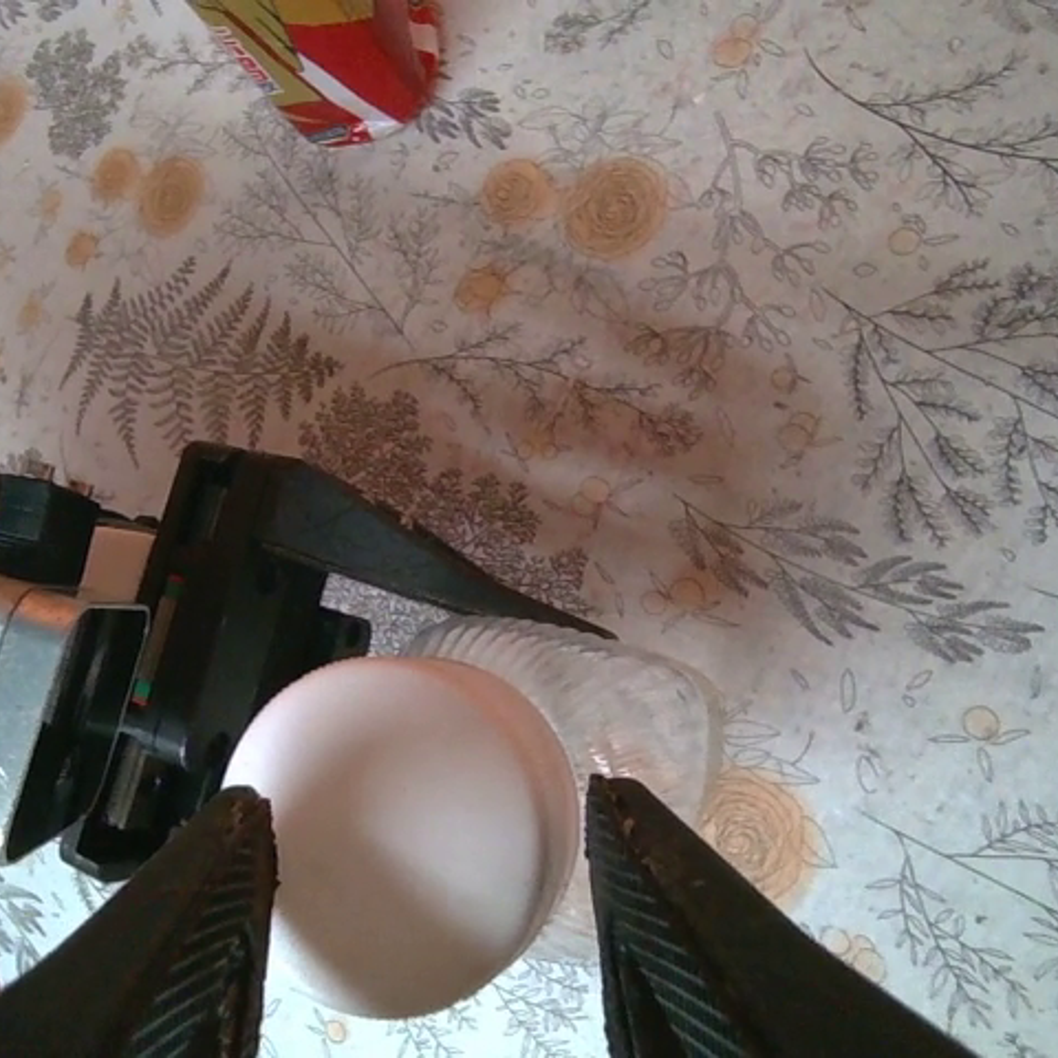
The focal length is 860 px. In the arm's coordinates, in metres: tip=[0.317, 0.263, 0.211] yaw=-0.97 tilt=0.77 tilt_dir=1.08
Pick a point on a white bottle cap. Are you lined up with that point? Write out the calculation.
White bottle cap: pixel (402, 825)
Spot straight below the gripper: (441, 821)
Gap right in the picture: about -0.004 m
Gap up in the picture: about -0.001 m
Picture right, in the arm's axes = (cos(yaw), sin(yaw)) = (cos(-0.97), sin(-0.97)) = (0.565, -0.825)
Picture up, in the arm's axes = (-sin(yaw), cos(yaw)) = (0.825, 0.565)
Move = gap right * picture right + gap up * picture up = -0.004 * (0.565, -0.825) + (-0.001) * (0.825, 0.565) = (-0.003, 0.003) m
New position = tip + move = (0.317, 0.263) + (-0.003, 0.003) = (0.314, 0.266) m
Distance to move = sqrt((-0.003)^2 + 0.003^2) = 0.004 m
Lined up (within 0.02 m)? 0.004 < 0.02, so yes
